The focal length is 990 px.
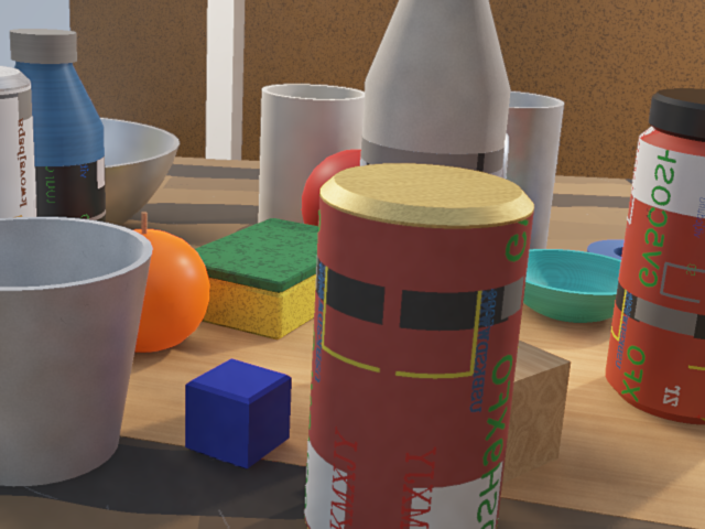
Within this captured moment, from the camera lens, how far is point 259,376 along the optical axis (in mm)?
385

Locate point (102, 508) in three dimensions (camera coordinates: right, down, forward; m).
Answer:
(-0.087, 0.085, 0.344)

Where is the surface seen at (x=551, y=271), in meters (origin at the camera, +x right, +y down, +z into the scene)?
(0.119, 0.004, 0.591)

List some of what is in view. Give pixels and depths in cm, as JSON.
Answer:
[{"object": "cube", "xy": [237, 412], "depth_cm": 36.8}, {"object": "can", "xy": [414, 346], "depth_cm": 28.7}, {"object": "bowl", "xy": [572, 278], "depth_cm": 59.0}, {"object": "sponge", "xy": [262, 278], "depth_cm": 49.2}]

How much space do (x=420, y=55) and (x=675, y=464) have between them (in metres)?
0.192

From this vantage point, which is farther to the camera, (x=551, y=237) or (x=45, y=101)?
(x=551, y=237)

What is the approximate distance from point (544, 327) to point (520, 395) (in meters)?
0.175

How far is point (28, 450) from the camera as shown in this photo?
34.8 centimetres

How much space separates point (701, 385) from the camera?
0.422 meters

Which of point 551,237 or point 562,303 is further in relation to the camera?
point 551,237

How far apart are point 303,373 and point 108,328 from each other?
136 mm

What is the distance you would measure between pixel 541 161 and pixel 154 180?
0.240 metres

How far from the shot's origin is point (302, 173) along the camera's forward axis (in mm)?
652

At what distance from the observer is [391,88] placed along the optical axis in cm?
38.9

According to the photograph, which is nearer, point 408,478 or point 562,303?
point 408,478

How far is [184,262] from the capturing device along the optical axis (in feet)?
1.501

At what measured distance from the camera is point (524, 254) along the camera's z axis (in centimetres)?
29.7

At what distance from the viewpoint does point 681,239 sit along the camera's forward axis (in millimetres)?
409
